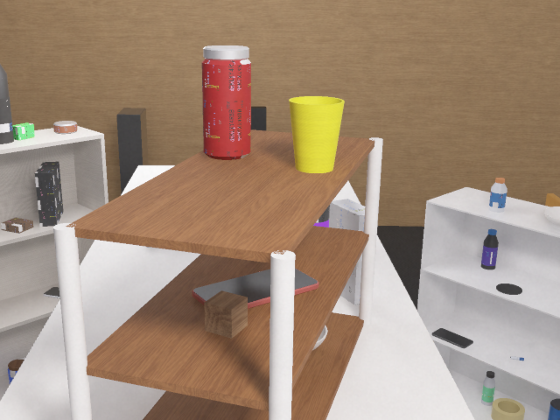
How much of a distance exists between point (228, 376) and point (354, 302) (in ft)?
1.850

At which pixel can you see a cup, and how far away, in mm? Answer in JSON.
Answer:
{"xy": [315, 132], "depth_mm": 848}

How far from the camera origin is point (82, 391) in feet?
2.347

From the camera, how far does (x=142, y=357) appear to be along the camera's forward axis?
2.405 feet

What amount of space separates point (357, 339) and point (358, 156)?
0.320 metres

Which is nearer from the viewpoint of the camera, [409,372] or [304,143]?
[304,143]

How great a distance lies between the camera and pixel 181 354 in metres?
0.740

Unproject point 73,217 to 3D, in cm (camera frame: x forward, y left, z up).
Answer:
(257.6, 78.1, -2.8)

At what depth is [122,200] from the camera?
0.749 m

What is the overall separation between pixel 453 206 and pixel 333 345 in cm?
139.6

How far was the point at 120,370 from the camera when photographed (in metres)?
0.707

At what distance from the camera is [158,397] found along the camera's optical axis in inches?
37.29

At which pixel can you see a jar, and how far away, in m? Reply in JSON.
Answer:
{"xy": [227, 101], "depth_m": 0.900}

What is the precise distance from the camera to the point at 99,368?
710 millimetres

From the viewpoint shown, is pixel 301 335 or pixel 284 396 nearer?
pixel 284 396

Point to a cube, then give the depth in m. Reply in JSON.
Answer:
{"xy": [226, 314], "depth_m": 0.770}

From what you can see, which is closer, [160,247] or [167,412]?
[160,247]

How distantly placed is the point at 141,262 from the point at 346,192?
710 millimetres

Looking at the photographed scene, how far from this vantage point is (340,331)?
1.120 metres

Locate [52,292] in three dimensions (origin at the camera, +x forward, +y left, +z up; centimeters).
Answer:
(266.0, 89.3, -32.4)
